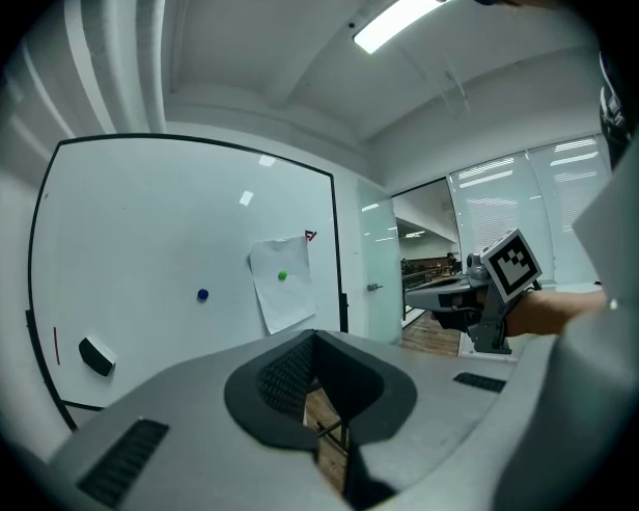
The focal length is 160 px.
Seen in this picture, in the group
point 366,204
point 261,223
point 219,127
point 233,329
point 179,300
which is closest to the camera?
point 179,300

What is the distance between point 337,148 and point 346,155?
18.5 centimetres

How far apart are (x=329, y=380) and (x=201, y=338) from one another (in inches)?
18.35

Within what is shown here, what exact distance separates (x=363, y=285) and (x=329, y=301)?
1.27 metres

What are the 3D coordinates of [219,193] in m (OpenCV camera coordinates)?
(-0.312, -0.194, 0.420)

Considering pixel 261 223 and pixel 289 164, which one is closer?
pixel 261 223

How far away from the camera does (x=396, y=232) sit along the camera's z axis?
2468mm

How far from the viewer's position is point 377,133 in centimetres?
230.9

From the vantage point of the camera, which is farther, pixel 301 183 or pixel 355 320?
pixel 355 320

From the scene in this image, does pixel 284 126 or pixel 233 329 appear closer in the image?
pixel 233 329

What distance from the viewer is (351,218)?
181.9 cm

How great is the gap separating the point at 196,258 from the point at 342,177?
188.6cm

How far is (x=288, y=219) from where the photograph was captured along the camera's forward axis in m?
0.56

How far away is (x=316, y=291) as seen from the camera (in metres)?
0.61

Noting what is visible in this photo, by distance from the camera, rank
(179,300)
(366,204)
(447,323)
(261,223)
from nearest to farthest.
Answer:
1. (447,323)
2. (179,300)
3. (261,223)
4. (366,204)

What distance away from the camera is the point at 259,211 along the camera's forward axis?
1.638ft

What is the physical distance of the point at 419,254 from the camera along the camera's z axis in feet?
8.58

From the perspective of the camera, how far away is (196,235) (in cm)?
37.6

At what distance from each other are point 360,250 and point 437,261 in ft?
5.22

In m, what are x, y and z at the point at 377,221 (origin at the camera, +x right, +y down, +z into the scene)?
(0.823, -0.482, 2.144)

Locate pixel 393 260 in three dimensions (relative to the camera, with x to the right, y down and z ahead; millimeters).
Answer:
(1148, 73, 2300)

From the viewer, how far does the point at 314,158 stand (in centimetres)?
161.4

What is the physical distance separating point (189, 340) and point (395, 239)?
8.809ft
